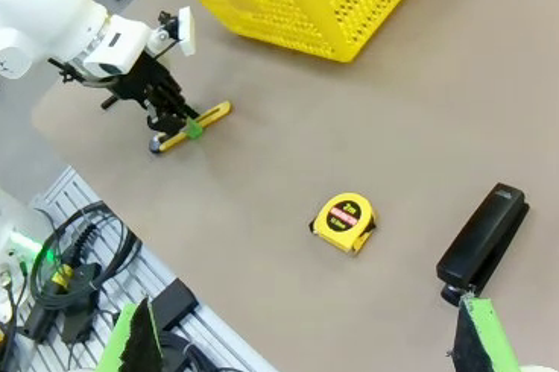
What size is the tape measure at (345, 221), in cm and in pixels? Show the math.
Physical size: about 5.9 cm
Endpoints: (330, 243), (362, 197)
Apparent size = sqrt((362 - 330)^2 + (243 - 197)^2) = 56 px
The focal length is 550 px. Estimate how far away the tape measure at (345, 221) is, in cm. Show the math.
Distance = focal length * physical size / apparent size = 550 * 5.9 / 56 = 57.9 cm
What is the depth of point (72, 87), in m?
1.11
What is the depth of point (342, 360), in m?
0.50
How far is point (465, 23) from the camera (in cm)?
69.1
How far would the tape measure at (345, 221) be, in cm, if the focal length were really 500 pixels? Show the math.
Distance = focal length * physical size / apparent size = 500 * 5.9 / 56 = 52.7 cm
